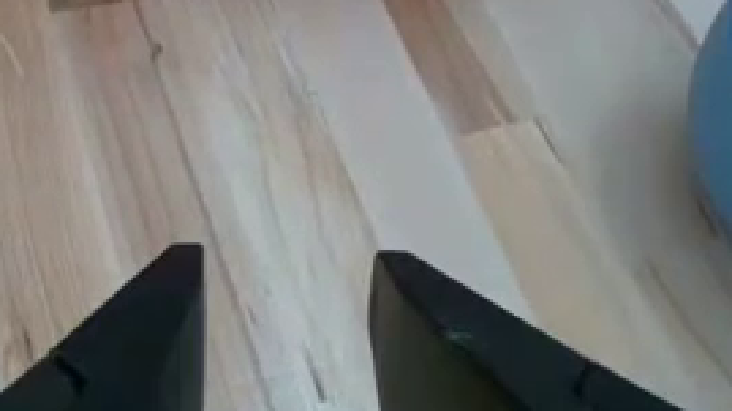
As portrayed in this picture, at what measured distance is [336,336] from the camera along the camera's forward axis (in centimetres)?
29.4

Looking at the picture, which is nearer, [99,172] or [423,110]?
[99,172]

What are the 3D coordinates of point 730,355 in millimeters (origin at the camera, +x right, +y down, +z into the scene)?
(123, 51, 337)

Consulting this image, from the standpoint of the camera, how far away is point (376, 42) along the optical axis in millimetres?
352

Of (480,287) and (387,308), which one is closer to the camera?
(387,308)

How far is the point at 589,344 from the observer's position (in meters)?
0.321

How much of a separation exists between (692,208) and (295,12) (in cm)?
16.8

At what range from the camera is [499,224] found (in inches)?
13.07

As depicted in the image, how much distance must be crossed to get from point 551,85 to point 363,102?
0.080 metres

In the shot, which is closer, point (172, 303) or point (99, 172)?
point (172, 303)

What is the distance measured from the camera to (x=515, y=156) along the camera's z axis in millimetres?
347

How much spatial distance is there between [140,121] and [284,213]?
0.199 ft

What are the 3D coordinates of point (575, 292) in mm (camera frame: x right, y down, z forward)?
(71, 29, 329)

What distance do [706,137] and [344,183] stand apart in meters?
0.123

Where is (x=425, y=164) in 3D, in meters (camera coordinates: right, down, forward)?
(0.021, -0.015, 0.334)

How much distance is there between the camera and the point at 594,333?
0.324m

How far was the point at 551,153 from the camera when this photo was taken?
1.157 ft

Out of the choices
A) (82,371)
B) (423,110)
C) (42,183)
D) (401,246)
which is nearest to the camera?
(82,371)

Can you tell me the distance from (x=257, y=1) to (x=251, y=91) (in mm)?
42

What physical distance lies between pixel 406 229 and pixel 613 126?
0.339 feet

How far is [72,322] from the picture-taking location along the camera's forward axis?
0.269m

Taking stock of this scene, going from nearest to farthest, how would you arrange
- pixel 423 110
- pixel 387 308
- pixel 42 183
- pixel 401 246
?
pixel 387 308 → pixel 42 183 → pixel 401 246 → pixel 423 110

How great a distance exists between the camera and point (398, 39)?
35.6cm
